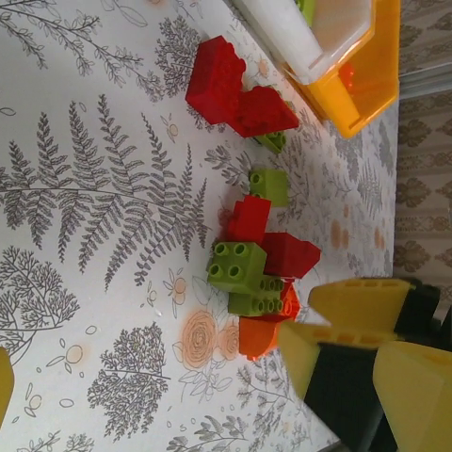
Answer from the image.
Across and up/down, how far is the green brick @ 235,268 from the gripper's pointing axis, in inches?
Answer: right by 1.2 inches / down by 2.5 inches
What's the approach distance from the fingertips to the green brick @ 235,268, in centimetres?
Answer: approximately 14.4 centimetres
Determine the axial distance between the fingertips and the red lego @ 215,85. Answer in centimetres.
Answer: approximately 18.5 centimetres
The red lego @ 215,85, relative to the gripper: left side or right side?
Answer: right
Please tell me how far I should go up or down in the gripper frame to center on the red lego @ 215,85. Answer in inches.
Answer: up by 2.0 inches
